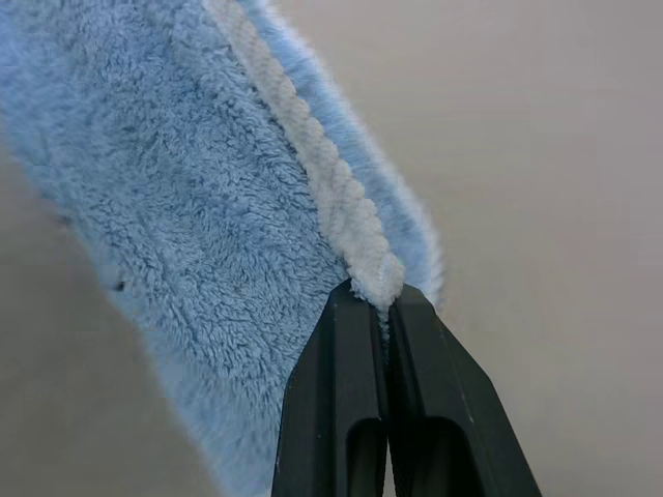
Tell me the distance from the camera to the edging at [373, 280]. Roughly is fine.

~0.08 meters

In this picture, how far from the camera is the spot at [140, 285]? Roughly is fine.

~0.10 meters

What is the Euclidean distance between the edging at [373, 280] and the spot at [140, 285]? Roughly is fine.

~0.06 meters

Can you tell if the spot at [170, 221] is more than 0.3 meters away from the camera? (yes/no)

no

